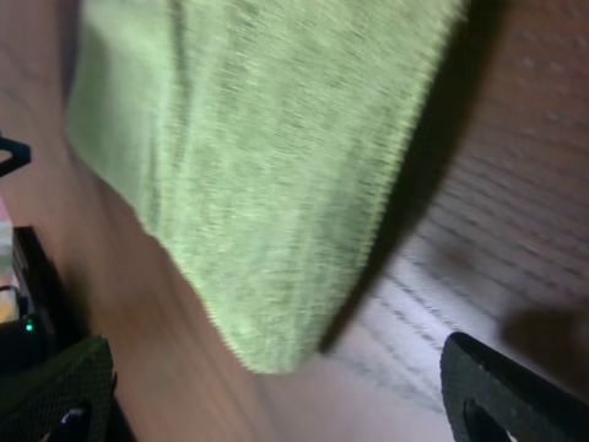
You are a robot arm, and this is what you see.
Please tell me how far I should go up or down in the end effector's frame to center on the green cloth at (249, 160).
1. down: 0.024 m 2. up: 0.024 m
2.
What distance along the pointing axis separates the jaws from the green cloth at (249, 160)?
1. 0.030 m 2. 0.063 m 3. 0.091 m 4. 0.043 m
3.
